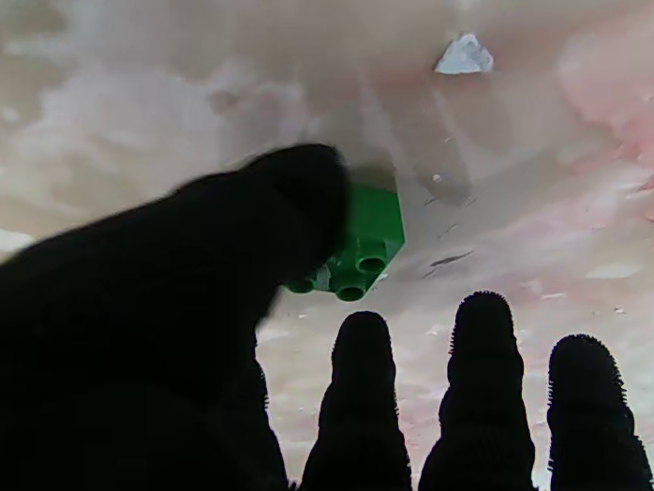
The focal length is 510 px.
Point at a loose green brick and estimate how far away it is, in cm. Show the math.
Pixel: (358, 245)
Opposite edges: (329, 291), (391, 191)
Apparent span = √((391 - 329)² + (291 - 191)²) = 118 px
Actual span ≈ 3.7 cm
Distance = focal length · actual span / apparent span = 510 · 3.7 / 118 = 16.0 cm
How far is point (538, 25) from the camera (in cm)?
12.4
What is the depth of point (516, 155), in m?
0.156
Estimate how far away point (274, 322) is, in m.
0.220
